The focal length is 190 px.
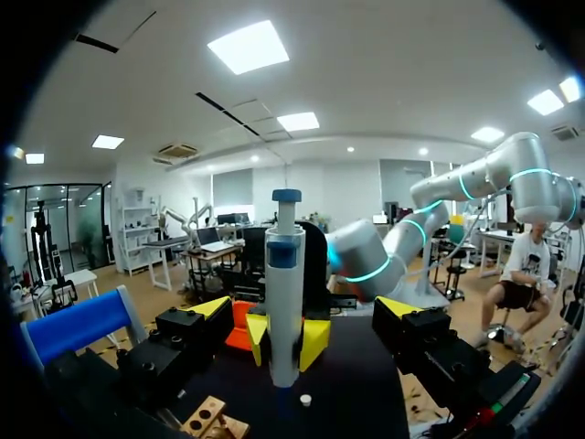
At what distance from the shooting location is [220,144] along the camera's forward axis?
359.2 centimetres

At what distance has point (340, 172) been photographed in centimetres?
507.1

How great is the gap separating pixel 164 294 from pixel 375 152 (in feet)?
17.156

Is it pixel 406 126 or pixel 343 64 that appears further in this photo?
pixel 406 126

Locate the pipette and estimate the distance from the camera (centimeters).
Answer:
(284, 292), 11.0 centimeters

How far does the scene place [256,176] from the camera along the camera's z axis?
5706 mm

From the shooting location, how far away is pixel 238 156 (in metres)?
4.260

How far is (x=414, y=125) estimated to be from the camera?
8.756ft

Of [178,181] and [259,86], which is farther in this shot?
[178,181]

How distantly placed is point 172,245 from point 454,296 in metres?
4.124

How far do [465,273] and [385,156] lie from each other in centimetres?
351.2

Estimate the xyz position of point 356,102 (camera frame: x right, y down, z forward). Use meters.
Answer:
(0.748, -1.745, 2.204)

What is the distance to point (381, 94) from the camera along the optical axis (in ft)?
6.245

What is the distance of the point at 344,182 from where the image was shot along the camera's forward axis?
5.077 meters

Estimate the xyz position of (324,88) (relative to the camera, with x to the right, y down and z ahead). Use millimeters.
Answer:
(266, -1700, 1888)

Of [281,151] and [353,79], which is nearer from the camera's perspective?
[353,79]

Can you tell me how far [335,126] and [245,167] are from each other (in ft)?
11.241

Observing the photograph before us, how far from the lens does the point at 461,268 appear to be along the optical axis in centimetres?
186.4
